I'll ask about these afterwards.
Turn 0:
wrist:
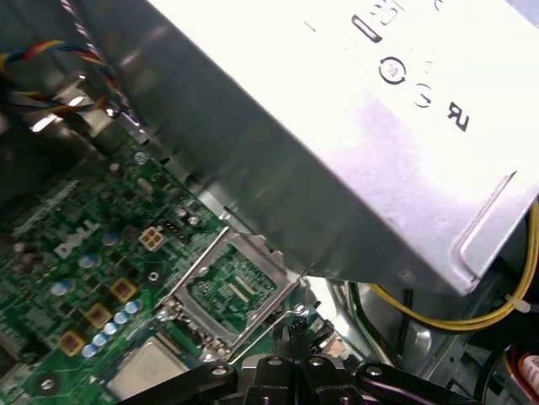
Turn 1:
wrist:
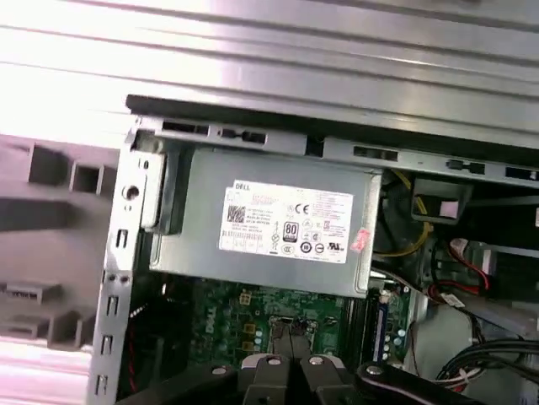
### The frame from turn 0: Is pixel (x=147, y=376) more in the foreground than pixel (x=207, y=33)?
No

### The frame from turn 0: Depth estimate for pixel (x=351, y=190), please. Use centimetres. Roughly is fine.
7 centimetres

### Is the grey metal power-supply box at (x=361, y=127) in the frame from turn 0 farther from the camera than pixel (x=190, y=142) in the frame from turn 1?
No

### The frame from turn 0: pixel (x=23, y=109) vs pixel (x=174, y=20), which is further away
Pixel (x=23, y=109)

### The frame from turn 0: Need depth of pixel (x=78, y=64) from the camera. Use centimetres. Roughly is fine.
16 centimetres

